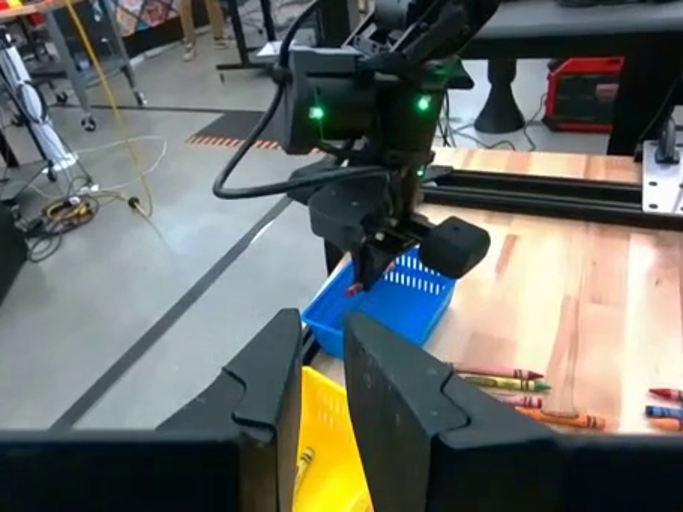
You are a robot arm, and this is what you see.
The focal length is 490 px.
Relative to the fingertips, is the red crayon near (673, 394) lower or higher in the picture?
The red crayon near (673, 394) is lower in the picture.
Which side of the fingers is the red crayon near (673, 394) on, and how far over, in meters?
Probably 0.317 m to the right.
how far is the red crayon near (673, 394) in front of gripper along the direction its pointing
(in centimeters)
23.9 cm in the pointing direction.
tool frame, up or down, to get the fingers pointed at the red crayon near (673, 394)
Move down.
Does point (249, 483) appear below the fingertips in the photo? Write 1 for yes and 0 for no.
1.
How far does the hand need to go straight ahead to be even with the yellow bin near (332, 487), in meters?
That'd be 0.209 m.
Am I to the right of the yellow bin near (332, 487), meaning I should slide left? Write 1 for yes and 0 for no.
0
